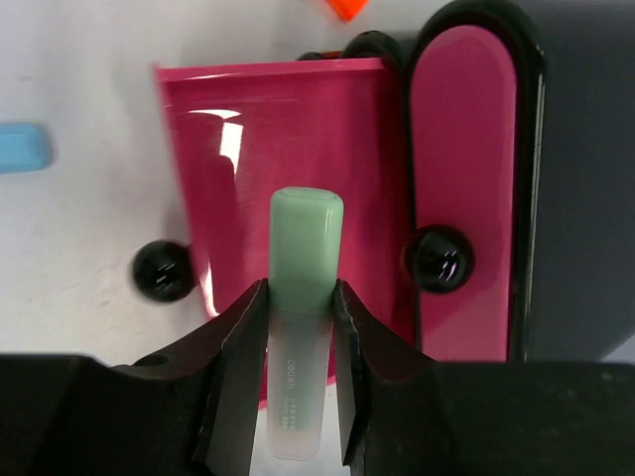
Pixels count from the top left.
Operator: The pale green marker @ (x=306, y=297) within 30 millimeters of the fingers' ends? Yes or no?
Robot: yes
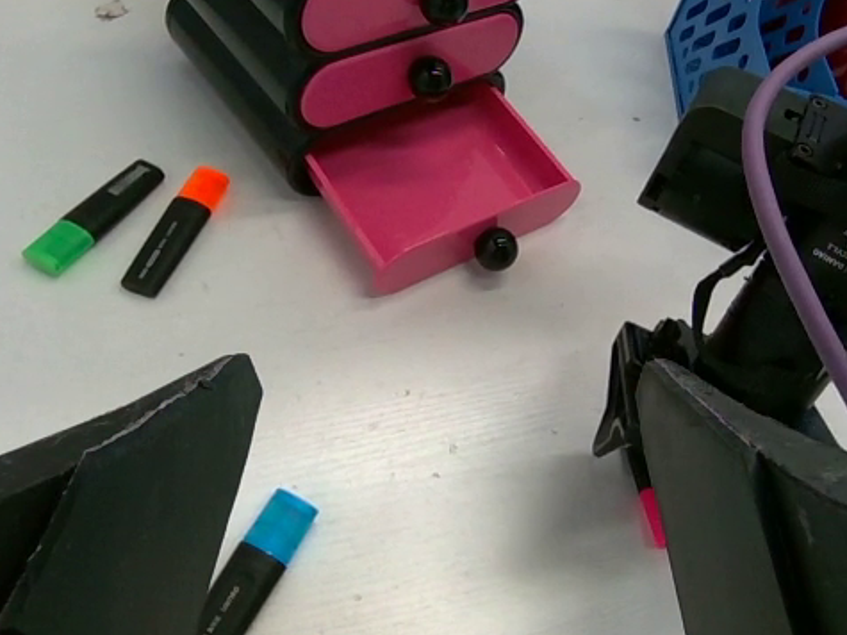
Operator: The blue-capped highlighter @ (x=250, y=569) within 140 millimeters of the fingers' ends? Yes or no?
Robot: no
